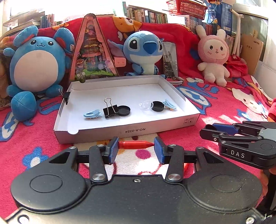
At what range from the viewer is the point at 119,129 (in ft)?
0.731

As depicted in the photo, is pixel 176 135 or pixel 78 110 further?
pixel 78 110

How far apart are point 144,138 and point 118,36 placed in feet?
1.322

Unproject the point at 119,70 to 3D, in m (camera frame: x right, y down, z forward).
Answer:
(-0.063, -0.134, 0.434)

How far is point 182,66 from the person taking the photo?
0.559m

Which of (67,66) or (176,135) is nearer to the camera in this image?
(176,135)

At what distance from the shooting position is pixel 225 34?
485 millimetres

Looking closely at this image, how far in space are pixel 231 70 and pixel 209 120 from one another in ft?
1.558

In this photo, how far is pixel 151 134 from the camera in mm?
255

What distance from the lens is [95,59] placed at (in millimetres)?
380

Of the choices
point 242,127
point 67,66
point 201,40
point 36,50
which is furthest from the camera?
point 201,40

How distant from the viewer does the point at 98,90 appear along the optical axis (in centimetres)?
39.0

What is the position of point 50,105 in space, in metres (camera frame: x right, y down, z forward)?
(-0.245, -0.008, 0.306)

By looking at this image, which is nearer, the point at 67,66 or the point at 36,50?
the point at 36,50

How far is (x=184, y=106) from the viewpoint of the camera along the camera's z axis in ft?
1.053

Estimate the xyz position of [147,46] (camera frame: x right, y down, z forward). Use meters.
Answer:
(0.033, -0.200, 0.380)

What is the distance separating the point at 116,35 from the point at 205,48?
0.406 meters

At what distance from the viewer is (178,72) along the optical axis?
0.564 meters

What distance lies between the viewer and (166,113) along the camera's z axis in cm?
31.4

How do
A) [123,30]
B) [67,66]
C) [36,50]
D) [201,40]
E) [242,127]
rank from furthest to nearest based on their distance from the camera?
[201,40], [123,30], [67,66], [36,50], [242,127]

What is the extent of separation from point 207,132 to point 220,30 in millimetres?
637

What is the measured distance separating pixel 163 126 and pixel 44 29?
18.62 inches

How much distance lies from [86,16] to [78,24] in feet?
0.394
